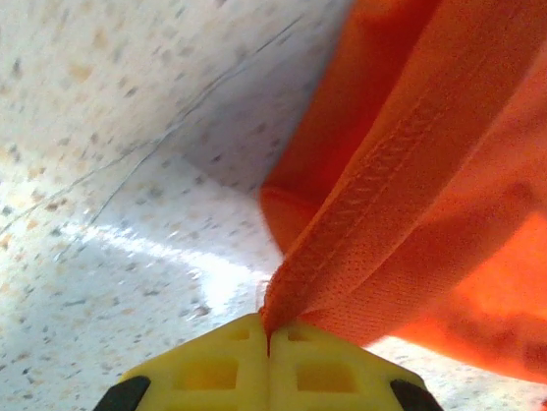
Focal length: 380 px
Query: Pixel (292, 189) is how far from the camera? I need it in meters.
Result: 0.134 m
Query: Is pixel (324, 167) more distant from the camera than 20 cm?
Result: no
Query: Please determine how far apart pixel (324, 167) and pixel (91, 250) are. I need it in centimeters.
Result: 8.1 cm
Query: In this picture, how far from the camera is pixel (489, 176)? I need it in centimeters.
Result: 16.2 cm
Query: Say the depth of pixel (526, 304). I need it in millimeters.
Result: 222 mm
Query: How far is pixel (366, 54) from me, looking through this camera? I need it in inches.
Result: 4.8 in
